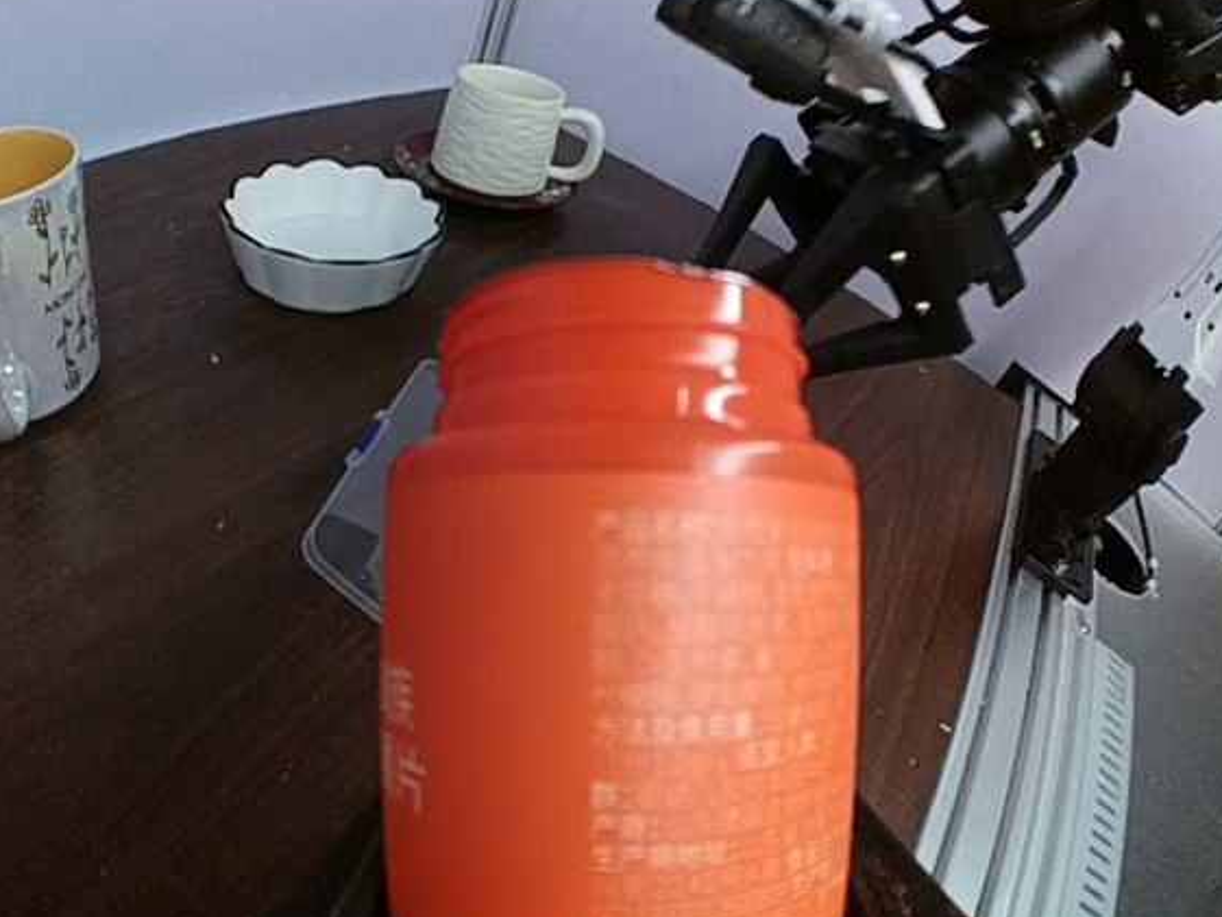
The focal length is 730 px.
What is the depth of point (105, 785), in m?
0.190
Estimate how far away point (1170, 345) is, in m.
0.381
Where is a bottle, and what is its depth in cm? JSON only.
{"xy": [619, 645], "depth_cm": 5.5}
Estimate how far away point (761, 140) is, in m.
0.271
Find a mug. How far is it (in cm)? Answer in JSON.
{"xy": [504, 116], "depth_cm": 51.4}
